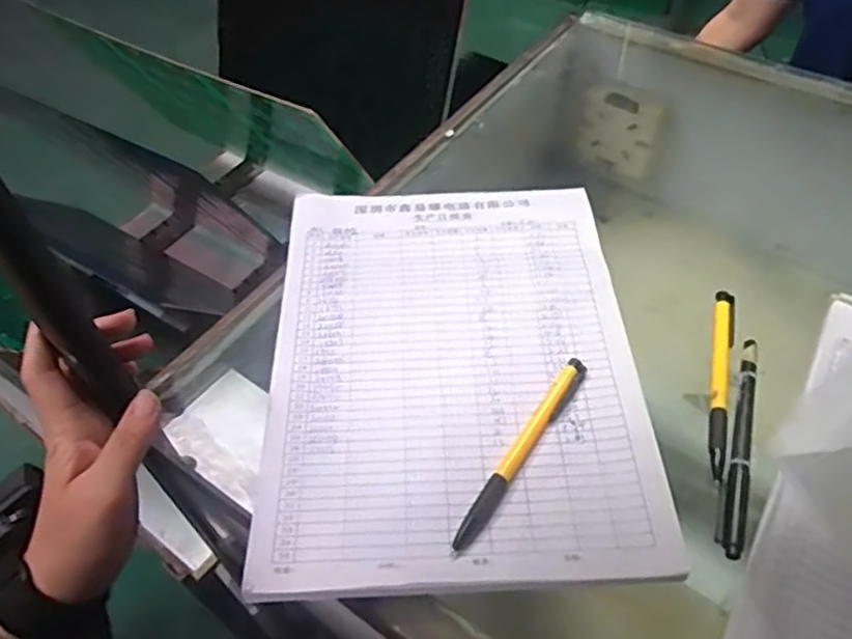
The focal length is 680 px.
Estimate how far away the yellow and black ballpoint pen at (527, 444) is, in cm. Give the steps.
Edge pixels: (581, 361), (454, 551)
True size across the view: about 12.5 cm
Size in pixels = sqrt((581 - 454)^2 + (551 - 361)^2) = 229 px
Distance from the camera = focal length * true size / size in pixels = 680 * 12.5 / 229 = 37.1 cm
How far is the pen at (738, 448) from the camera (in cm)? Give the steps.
Edge pixels: (757, 343), (727, 558)
True size across the view: about 12.1 cm
Size in pixels = sqrt((757 - 727)^2 + (558 - 343)^2) = 217 px
Distance from the camera = focal length * true size / size in pixels = 680 * 12.1 / 217 = 37.9 cm
